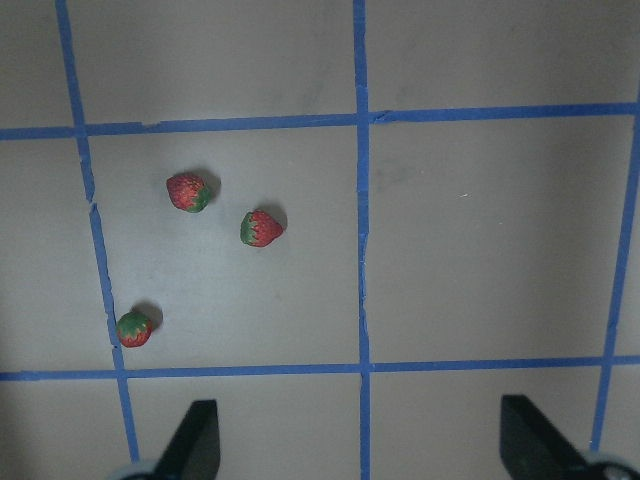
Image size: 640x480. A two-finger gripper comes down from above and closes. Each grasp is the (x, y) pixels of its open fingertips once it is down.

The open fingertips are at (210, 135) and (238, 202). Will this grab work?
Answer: No

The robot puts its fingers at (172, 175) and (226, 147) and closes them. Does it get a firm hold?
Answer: No

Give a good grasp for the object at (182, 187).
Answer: [[173, 161], [210, 218]]

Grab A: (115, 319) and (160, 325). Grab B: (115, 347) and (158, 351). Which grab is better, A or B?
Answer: A

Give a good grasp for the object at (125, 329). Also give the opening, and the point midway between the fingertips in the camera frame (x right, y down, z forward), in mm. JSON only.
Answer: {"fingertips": [[115, 307], [160, 342]], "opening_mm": 53, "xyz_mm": [-175, 80, 444]}

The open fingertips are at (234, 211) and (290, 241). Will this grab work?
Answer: Yes

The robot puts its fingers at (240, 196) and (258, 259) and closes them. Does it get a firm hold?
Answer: Yes

